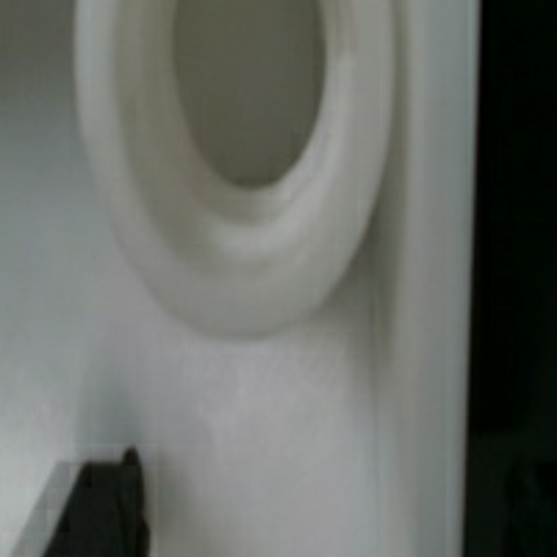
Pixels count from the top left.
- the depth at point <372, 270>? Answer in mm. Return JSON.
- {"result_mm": 82}
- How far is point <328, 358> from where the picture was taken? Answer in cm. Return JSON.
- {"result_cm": 9.1}
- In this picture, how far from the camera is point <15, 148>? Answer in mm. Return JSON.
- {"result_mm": 82}
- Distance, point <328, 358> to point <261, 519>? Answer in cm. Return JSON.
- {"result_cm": 2.6}
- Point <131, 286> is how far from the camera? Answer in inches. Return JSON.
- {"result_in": 3.4}
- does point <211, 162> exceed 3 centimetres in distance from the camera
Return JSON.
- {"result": true}
